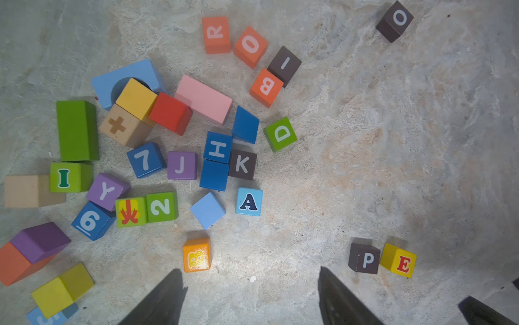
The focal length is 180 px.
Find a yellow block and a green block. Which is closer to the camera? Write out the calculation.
Yellow block: pixel (397, 260), depth: about 22.2 cm
Green block: pixel (76, 112), depth: about 18.9 cm
Compare the depths: 18.9 < 22.2
Closer: green block
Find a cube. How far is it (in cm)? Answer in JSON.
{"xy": [146, 159], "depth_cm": 19.6}
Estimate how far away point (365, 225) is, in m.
0.237
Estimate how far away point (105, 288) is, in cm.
20.6
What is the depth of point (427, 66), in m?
0.241
